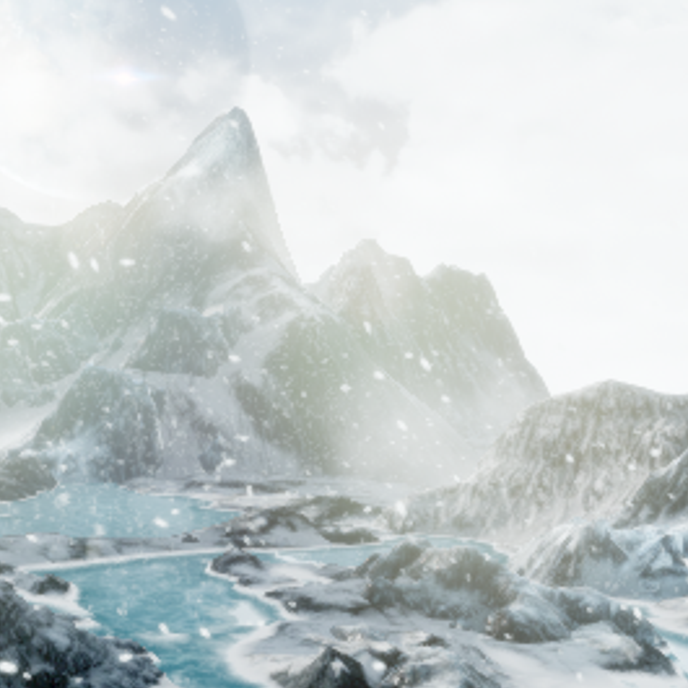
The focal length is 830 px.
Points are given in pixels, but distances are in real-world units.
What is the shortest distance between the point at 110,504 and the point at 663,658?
24604 millimetres

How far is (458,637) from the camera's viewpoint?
47.8ft

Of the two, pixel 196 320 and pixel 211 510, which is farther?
pixel 196 320

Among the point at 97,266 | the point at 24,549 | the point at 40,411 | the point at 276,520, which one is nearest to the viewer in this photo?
the point at 24,549

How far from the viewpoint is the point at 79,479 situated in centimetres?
4001

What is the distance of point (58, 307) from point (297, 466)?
96.6 ft

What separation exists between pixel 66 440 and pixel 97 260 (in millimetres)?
30016

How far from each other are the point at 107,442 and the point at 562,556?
28071 mm

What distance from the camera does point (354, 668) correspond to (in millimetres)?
11128

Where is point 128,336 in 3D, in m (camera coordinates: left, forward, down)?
(16.85, 62.80, -0.54)

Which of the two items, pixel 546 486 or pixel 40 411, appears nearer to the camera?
pixel 546 486

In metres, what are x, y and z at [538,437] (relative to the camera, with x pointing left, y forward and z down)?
(-6.33, 30.90, 3.01)

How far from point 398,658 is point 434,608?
137 inches

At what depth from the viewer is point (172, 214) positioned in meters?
72.5

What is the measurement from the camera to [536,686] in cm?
1241

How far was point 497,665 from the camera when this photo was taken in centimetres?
1312

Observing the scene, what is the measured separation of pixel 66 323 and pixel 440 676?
56.6 meters

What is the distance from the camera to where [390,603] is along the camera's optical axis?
1561cm

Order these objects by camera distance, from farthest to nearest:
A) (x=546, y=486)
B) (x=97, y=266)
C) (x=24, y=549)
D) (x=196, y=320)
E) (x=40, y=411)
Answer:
(x=97, y=266), (x=196, y=320), (x=40, y=411), (x=546, y=486), (x=24, y=549)

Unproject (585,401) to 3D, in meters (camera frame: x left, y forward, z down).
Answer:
(-7.91, 30.94, 1.75)

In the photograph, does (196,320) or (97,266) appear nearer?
(196,320)

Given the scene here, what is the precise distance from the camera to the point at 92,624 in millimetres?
13613

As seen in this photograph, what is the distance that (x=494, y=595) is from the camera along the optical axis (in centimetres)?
1590
